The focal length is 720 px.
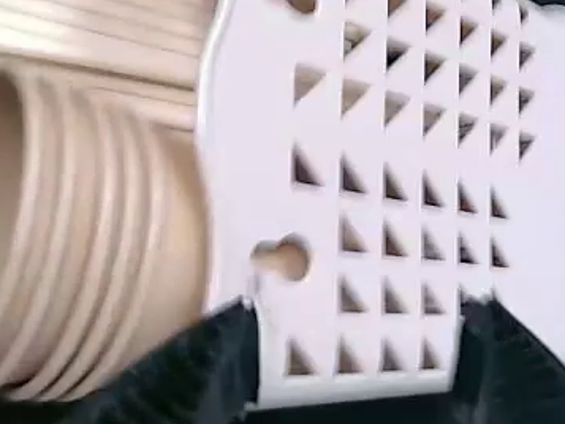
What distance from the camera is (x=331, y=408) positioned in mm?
269

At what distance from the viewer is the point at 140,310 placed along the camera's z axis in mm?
155

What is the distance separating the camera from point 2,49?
0.676ft

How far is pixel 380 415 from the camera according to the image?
283 mm

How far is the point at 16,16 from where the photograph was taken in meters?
0.21

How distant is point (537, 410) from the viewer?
102mm

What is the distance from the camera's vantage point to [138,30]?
0.753 feet
